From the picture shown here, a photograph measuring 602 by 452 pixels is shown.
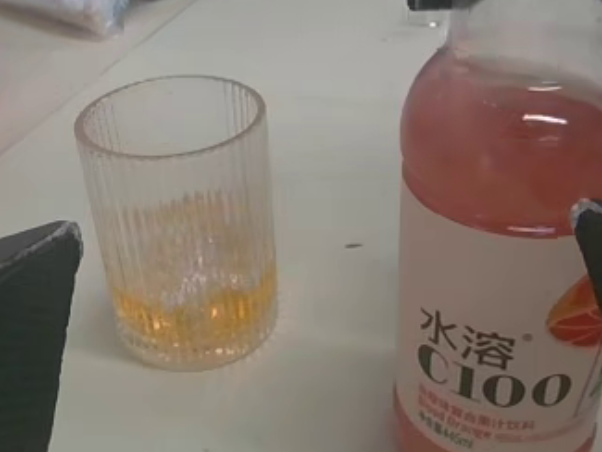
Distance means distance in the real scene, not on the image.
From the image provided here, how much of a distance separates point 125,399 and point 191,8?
1.436 feet

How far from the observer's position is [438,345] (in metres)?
0.20

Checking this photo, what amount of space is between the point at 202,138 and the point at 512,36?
157 millimetres

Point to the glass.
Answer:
[178, 223]

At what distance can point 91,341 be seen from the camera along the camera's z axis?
297 mm

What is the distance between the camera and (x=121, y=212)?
24.8 centimetres

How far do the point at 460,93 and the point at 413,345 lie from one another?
7.6 centimetres

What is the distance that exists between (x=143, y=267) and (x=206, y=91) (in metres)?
0.07

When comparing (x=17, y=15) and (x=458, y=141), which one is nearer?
(x=458, y=141)

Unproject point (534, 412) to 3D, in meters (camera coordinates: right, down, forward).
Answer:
(0.062, 0.049, 0.201)

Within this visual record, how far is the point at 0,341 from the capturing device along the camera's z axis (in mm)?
72

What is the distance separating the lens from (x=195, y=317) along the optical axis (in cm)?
27.0

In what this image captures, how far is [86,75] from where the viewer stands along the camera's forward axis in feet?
1.70

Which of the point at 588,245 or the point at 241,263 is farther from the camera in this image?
the point at 241,263

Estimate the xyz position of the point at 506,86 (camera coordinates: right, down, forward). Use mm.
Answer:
(47, -32, 167)

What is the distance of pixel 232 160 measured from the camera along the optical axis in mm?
242

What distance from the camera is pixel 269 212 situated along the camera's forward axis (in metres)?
0.28

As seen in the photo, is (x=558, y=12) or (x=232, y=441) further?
(x=232, y=441)
